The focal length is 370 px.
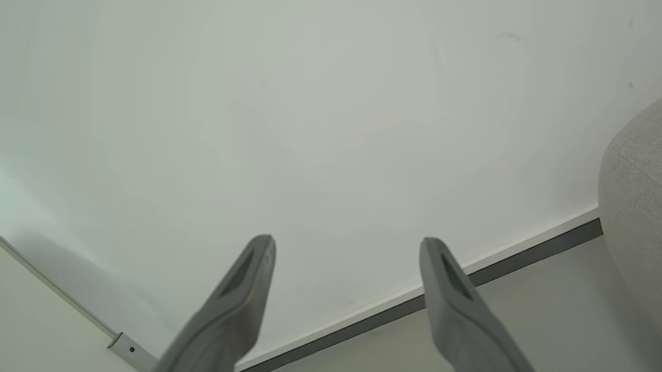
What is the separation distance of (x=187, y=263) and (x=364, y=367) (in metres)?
0.491

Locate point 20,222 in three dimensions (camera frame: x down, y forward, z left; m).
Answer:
(0.091, 0.941, 0.779)

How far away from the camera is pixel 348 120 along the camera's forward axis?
682 millimetres

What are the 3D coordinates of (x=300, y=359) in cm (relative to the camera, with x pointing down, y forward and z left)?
(47.9, 98.6, 8.6)

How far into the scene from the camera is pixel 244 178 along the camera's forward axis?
0.772 meters

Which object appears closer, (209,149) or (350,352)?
(209,149)

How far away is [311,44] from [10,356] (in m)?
0.810

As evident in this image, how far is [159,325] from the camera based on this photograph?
3.377ft

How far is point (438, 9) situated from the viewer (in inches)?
22.87

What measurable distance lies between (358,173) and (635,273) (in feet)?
1.529

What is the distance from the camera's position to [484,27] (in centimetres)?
57.8

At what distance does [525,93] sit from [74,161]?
907 millimetres

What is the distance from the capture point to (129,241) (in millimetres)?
906

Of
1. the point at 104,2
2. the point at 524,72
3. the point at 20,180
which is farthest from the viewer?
the point at 20,180

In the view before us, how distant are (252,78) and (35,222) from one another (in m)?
0.703

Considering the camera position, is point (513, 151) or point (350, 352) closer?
point (513, 151)

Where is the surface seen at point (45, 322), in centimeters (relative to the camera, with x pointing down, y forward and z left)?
(28.8, 77.1, 60.4)

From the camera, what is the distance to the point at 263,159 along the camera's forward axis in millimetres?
746

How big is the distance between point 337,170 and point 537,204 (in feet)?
1.278

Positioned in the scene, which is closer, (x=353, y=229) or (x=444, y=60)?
(x=444, y=60)

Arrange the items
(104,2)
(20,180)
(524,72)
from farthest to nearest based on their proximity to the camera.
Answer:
(20,180) > (104,2) > (524,72)

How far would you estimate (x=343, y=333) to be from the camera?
3.003 feet

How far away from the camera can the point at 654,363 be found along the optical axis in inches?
17.90
